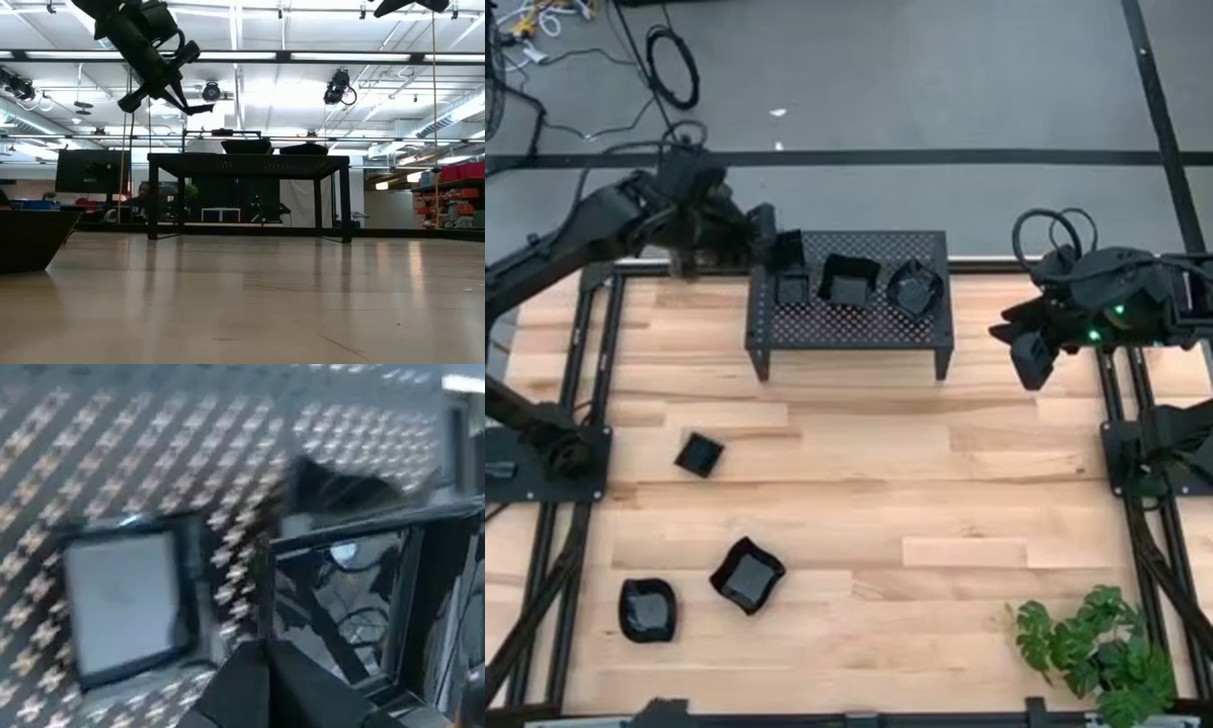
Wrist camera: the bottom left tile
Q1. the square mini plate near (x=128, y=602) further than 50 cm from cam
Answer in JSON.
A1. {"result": false}

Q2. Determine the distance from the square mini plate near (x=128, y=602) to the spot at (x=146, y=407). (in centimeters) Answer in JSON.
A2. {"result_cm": 7.3}

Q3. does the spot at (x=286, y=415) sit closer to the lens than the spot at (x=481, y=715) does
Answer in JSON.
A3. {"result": true}

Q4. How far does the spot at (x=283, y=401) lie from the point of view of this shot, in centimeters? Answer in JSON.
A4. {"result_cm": 25.3}

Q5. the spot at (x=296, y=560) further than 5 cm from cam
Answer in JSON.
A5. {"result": true}

